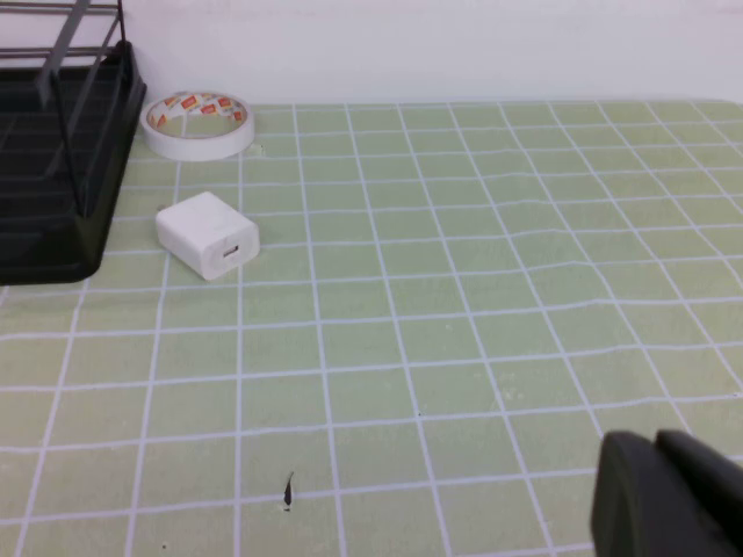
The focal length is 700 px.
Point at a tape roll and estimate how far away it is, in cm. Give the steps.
Location: (221, 138)
Edges: (142, 126), (253, 126)
Size in the image = 253 - 142 = 111 px
Real size ≈ 9.5 cm
Distance from the camera = focal length · real size / size in the image = 700 · 9.5 / 111 = 59.9 cm
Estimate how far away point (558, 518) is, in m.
0.360
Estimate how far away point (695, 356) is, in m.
0.454
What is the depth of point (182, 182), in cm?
57.0
